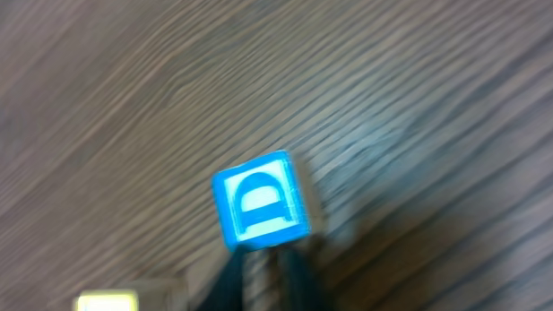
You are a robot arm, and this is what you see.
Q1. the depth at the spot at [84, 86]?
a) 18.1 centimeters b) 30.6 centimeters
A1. a) 18.1 centimeters

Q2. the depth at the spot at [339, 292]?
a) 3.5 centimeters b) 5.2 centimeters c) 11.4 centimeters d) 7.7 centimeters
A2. c) 11.4 centimeters

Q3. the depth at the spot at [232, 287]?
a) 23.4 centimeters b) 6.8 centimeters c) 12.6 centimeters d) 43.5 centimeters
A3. b) 6.8 centimeters

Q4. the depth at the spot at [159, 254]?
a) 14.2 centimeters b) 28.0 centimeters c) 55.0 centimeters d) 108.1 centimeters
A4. a) 14.2 centimeters

